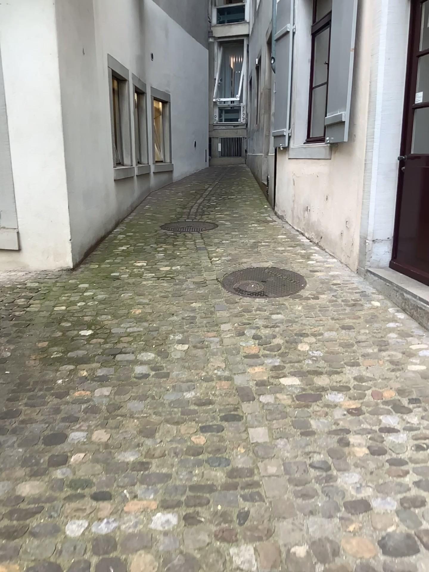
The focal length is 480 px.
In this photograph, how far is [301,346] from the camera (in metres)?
2.97

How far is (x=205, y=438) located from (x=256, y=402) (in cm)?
38

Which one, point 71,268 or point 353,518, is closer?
point 353,518

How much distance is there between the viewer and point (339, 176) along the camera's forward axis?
445 centimetres

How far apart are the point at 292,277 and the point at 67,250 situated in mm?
2122

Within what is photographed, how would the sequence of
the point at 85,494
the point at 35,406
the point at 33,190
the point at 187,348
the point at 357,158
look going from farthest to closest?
the point at 33,190
the point at 357,158
the point at 187,348
the point at 35,406
the point at 85,494

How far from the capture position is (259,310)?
350 cm

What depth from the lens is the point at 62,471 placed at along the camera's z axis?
2.01 metres

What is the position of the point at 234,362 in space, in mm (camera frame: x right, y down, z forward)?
(125, 489, 2830)

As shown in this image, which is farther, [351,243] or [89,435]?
[351,243]

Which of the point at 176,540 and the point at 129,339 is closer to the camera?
the point at 176,540

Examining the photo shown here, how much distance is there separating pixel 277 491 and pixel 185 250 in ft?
10.8

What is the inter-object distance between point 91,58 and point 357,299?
354cm

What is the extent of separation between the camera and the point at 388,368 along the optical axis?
2.68 meters

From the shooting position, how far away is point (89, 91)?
15.6 feet

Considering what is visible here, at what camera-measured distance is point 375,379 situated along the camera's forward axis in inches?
101

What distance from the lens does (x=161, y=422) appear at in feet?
7.54

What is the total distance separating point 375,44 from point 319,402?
2.87 m

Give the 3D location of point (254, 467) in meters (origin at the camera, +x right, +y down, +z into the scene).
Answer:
(0.17, 0.79, 2.00)

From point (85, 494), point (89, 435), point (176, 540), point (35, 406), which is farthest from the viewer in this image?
point (35, 406)

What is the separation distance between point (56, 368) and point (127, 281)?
56.9 inches

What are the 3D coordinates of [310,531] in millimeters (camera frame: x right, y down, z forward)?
(345, 895, 1692)

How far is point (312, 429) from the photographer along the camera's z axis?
7.26 feet
